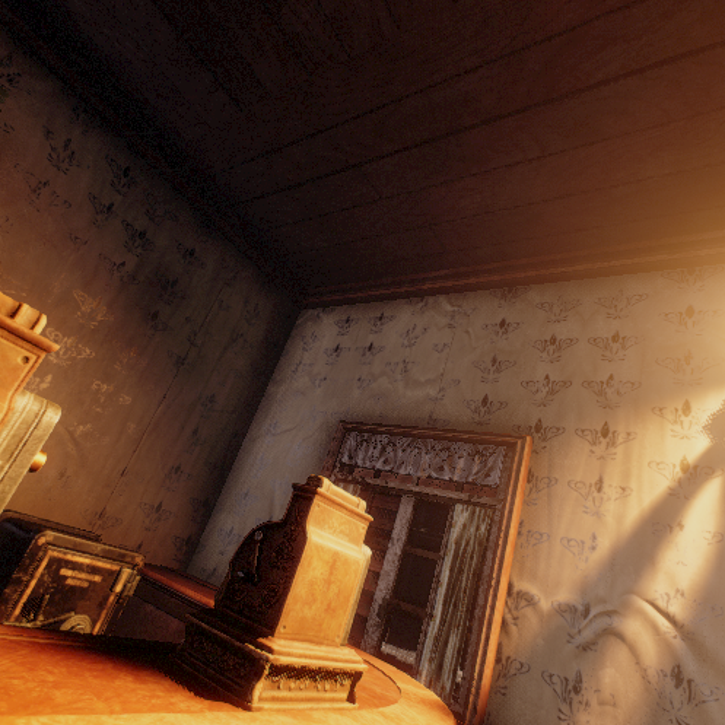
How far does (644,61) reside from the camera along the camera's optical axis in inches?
89.9

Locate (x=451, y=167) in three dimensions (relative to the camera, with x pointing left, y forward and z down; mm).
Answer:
(-604, 3167, -1307)

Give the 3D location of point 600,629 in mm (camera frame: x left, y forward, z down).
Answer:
(-1188, 2245, 1333)

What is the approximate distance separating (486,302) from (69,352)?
3120 millimetres

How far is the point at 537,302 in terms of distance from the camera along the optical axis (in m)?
3.50

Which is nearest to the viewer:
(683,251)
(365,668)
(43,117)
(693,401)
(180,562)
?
(365,668)

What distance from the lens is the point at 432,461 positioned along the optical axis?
3.19 m

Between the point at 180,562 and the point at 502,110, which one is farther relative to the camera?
the point at 180,562

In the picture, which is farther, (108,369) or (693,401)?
(108,369)

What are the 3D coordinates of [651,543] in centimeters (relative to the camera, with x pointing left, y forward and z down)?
(-148, 232, 93)

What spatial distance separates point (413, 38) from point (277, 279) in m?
2.64

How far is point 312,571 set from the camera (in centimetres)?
137

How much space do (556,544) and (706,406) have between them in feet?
3.70

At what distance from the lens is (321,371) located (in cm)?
443

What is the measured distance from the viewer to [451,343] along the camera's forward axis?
374 cm

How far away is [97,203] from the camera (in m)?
3.52

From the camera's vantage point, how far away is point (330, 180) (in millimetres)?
3626

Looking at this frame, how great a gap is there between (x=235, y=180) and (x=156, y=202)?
654 mm

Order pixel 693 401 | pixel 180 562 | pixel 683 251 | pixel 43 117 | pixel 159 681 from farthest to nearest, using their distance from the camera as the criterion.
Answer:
pixel 180 562 → pixel 43 117 → pixel 683 251 → pixel 693 401 → pixel 159 681

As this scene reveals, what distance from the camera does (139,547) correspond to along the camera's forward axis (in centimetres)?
370

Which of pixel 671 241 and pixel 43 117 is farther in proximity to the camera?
pixel 43 117

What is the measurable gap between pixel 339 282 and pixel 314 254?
42 centimetres

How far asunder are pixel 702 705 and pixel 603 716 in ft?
1.36
